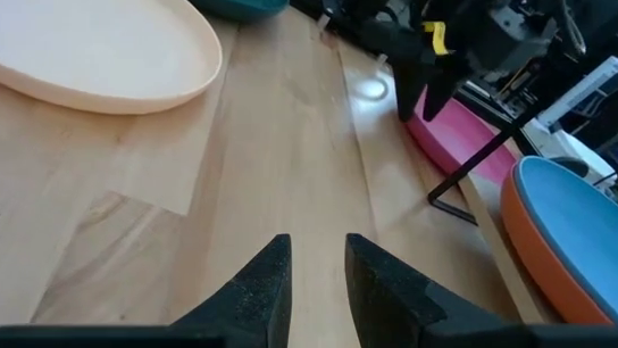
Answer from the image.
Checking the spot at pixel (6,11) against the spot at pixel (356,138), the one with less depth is the spot at pixel (6,11).
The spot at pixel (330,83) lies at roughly forty-one centimetres from the camera.
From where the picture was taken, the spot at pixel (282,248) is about nine centimetres away.
